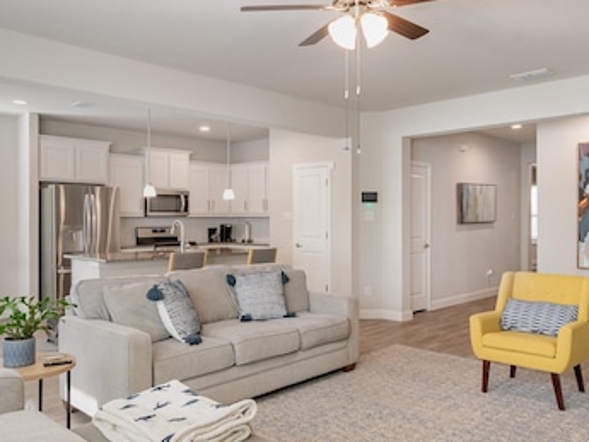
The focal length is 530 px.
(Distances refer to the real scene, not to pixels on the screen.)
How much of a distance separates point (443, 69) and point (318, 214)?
2.70 metres

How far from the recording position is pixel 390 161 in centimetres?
657

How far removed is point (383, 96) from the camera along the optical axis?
18.9 feet

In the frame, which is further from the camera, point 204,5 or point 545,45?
point 545,45

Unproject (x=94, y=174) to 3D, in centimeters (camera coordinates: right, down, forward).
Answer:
(-265, -62, 724)

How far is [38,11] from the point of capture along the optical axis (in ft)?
11.5

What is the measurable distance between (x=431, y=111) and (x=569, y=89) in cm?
153

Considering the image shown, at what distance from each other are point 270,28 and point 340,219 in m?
3.24

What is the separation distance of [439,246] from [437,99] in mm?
2411

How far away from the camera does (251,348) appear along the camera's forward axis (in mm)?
3686

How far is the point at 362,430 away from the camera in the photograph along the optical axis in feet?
10.6

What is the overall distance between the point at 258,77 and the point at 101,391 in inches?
121

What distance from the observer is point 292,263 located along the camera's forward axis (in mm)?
7268

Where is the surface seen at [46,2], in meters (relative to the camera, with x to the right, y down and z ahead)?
(-1.52, -1.35, 3.35)

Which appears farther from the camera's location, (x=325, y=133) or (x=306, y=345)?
(x=325, y=133)

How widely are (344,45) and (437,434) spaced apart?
2322mm

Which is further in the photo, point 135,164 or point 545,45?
point 135,164

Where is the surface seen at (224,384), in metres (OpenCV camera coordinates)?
(-0.46, 1.08, 3.57)

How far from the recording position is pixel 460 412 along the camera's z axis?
3504 millimetres

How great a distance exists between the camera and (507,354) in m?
3.71

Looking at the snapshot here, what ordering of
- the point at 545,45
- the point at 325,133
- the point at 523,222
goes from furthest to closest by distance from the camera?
the point at 523,222 → the point at 325,133 → the point at 545,45

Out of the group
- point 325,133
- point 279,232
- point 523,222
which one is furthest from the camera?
point 523,222

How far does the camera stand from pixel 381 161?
6646 millimetres
